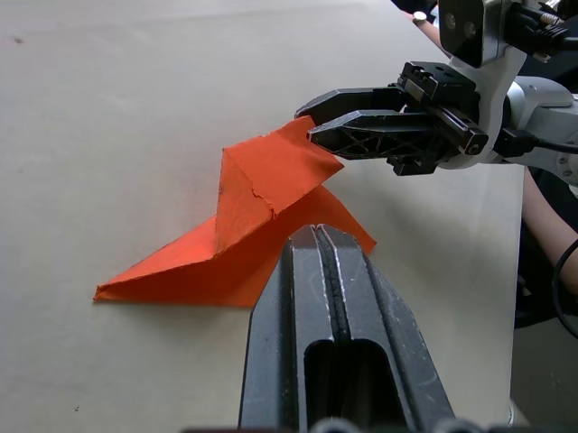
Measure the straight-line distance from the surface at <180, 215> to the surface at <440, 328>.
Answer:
175 mm
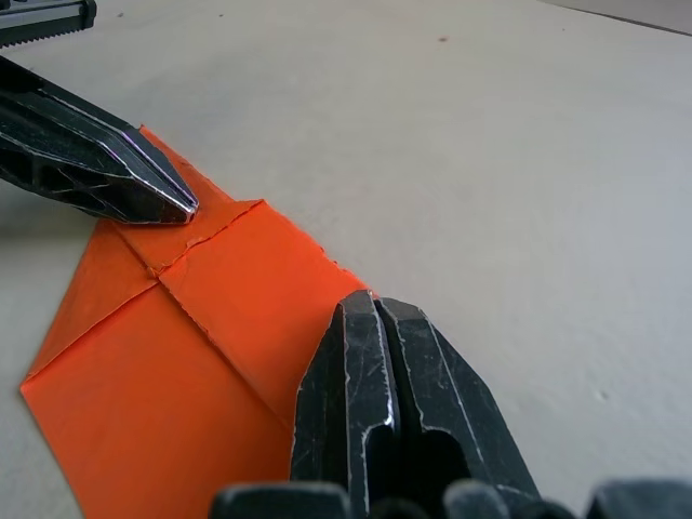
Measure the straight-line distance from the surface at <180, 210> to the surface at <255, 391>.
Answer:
55 mm
